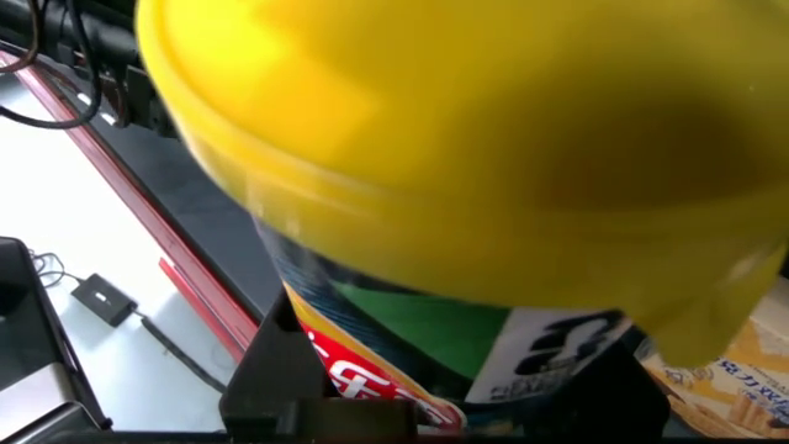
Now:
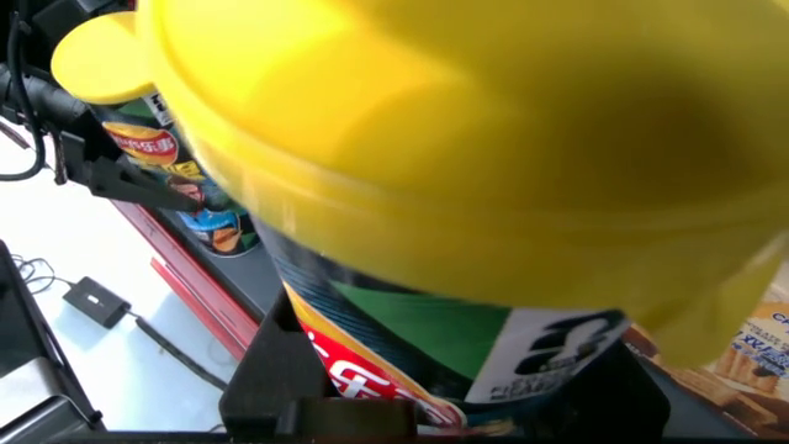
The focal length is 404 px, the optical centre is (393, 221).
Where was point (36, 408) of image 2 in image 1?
[50, 414]
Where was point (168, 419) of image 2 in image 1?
[168, 421]
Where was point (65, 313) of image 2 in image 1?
[73, 310]
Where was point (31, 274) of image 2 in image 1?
[41, 268]
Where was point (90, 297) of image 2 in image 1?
[98, 295]
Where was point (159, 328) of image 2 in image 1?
[164, 329]
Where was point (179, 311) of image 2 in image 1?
[184, 311]
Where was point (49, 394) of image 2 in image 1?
[63, 400]
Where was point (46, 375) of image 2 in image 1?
[61, 381]
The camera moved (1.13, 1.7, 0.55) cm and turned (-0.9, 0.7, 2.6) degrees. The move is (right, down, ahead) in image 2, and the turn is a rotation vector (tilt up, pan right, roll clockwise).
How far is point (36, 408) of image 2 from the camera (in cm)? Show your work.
In image 1: (50, 414)
Lens distortion: small
With the camera's turn undone = (50, 414) rotated by (0.9, -0.7, -2.6) degrees = (53, 424)
Parallax in x = 53 − 36 = 17 px
Pixels from centre = 53 − 393 = -340 px
Depth = (focal length × move right − pixels from centre × move ahead) ÷ parallax = (404 × 1.13 − (-340) × 0.55) ÷ 17 = (456.52 − (-187)) ÷ 17 = 643.52 ÷ 17 = 37.9 cm
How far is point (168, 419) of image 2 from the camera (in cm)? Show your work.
In image 1: (168, 421)
Lens distortion: small
With the camera's turn undone = (168, 421) rotated by (0.9, -0.7, -2.6) degrees = (172, 425)
Parallax in y = 425 − 419 = 6 px, too small to triangulate
Depth by eye ≈ 113.0 cm
